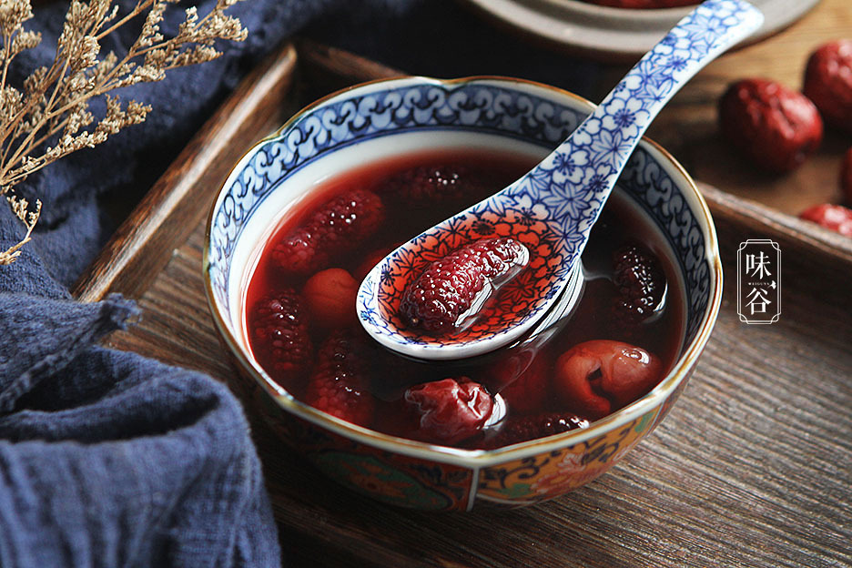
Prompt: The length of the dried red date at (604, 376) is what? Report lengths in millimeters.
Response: 28 millimeters.

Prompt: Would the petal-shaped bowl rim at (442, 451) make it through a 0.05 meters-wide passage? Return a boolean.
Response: False

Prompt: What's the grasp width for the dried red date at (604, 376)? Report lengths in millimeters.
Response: 18 millimeters.

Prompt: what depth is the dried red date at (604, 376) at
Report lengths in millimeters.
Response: 305 millimeters.

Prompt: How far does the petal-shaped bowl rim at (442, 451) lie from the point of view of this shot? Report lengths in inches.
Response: 10.3 inches.

